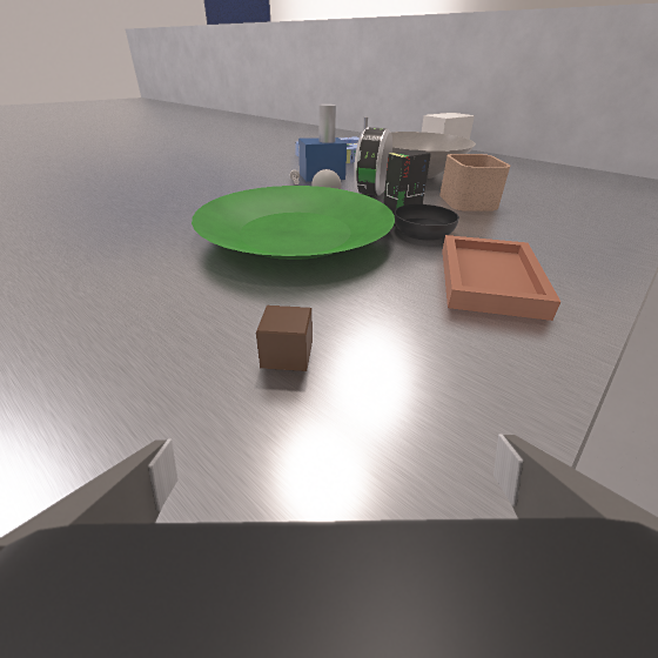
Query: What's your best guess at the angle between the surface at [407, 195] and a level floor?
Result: 90 degrees
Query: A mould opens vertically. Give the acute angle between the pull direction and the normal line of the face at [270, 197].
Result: 27 degrees
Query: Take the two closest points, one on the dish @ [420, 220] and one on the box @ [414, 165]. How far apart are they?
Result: 5mm
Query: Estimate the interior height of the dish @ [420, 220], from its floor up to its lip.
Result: 15mm
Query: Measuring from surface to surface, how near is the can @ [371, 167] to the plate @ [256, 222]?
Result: 37mm
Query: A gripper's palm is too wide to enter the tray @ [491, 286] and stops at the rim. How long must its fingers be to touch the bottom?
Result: 9mm
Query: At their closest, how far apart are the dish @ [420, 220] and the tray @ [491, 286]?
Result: 17mm
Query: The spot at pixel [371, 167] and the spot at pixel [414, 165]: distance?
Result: 75mm
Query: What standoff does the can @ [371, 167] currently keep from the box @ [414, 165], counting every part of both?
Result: 43mm
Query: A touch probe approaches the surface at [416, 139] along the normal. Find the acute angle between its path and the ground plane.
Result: 40 degrees
